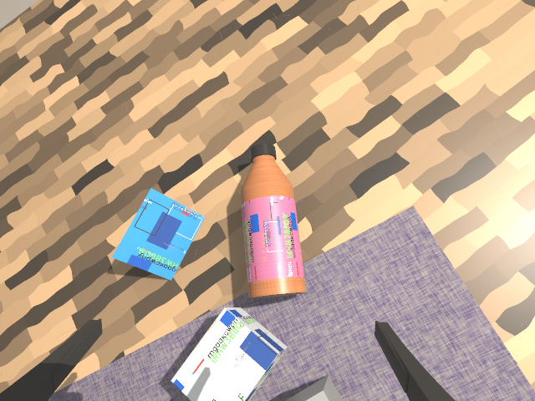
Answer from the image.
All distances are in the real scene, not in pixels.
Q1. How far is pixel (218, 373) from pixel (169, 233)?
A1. 0.167 m

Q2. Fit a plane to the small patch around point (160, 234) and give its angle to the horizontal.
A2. 53 degrees

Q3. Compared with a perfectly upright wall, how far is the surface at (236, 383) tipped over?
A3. 90 degrees

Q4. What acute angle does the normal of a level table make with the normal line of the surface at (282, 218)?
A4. 36 degrees

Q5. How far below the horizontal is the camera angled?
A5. 70 degrees

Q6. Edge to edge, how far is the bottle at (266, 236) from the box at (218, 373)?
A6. 0.019 m

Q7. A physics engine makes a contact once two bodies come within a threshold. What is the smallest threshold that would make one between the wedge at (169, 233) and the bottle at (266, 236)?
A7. 0.062 m

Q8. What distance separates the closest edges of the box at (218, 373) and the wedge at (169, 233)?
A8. 0.089 m

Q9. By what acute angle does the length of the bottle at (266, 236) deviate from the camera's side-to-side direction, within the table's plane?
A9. 84 degrees

